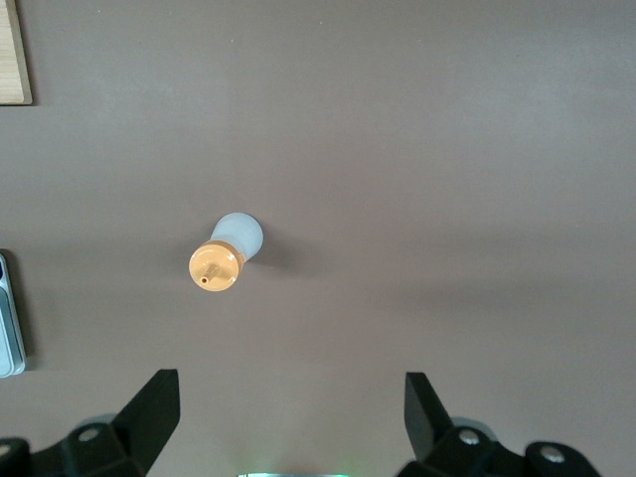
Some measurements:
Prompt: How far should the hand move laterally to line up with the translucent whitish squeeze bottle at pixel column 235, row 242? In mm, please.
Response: About 84 millimeters left.

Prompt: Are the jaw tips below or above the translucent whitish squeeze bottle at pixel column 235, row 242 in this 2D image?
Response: In the 2D image, the jaw tips are below the translucent whitish squeeze bottle at pixel column 235, row 242.

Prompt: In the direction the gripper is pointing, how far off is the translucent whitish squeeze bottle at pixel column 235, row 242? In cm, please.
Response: About 28.2 centimeters.

